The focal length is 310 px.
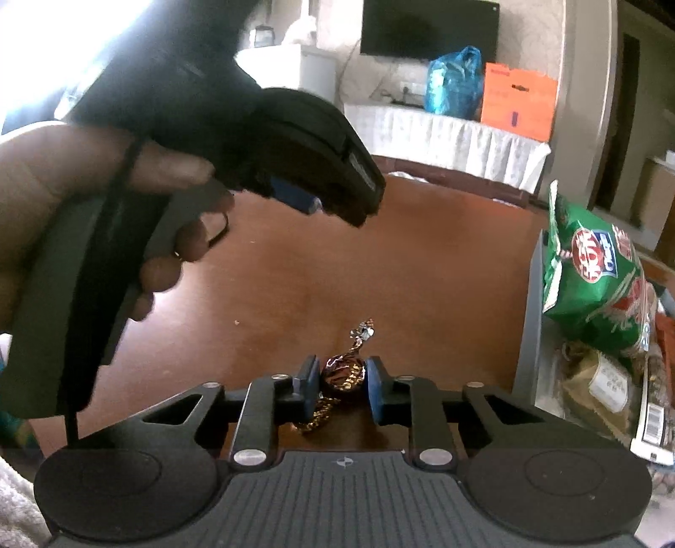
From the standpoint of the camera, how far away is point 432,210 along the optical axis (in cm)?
39.1

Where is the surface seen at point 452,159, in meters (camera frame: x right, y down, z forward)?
(0.610, -0.734, 1.591)

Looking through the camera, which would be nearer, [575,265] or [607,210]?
[575,265]

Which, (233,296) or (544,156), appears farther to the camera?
(544,156)

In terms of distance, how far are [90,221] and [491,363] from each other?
0.741 ft

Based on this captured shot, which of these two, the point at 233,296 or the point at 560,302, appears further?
the point at 233,296

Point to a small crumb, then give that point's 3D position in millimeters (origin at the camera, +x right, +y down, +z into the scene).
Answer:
[237, 322], at (-74, 22, 212)

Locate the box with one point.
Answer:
(527,329)

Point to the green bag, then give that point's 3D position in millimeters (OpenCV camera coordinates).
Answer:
[590,283], at (152, -5, 150)

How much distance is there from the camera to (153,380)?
6.51 inches

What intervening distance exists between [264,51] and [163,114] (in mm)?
1921

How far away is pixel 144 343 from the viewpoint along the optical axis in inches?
7.37

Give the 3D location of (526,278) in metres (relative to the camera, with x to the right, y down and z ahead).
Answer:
(0.180, -0.012, 0.275)

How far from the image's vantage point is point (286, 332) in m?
0.208

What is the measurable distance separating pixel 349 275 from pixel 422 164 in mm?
1653

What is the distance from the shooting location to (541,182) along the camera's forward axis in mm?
1712

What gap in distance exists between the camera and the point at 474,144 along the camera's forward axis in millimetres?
1478

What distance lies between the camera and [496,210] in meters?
0.411

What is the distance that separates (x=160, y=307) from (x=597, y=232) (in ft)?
1.058

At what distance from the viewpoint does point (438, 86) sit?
1.434m
